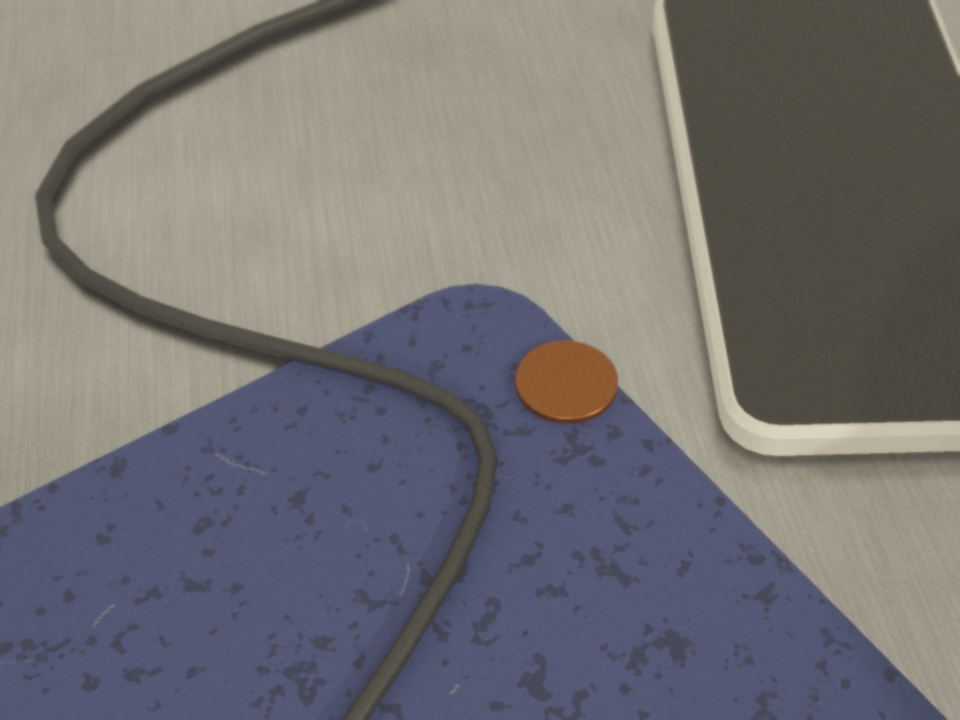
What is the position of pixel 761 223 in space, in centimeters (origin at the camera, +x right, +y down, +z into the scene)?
(5.9, -2.8, 29.0)

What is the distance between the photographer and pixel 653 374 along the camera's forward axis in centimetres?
27.5

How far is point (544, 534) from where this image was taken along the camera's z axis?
0.820ft

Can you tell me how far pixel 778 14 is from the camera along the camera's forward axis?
0.34 meters

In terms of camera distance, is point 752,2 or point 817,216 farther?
point 752,2

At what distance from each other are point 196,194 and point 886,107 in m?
0.16

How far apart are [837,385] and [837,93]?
8.8 centimetres

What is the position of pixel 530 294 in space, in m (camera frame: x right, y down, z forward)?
(0.010, -0.014, 0.289)

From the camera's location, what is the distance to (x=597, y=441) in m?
0.26

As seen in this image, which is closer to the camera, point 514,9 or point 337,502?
point 337,502

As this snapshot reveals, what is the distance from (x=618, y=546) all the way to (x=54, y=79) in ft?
0.61

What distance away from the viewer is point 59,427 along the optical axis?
268 mm

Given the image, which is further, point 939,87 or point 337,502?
point 939,87

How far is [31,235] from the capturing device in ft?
1.00

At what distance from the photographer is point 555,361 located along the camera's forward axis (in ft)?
0.90

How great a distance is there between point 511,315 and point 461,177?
0.04 meters

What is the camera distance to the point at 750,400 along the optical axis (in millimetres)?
259
